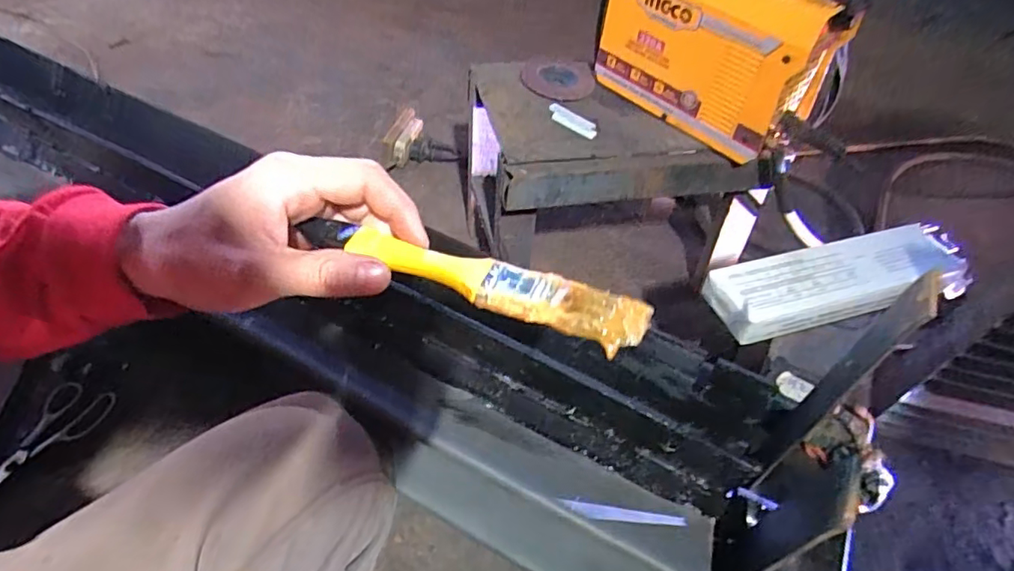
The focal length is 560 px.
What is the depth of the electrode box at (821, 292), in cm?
63.6
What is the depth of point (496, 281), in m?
0.25
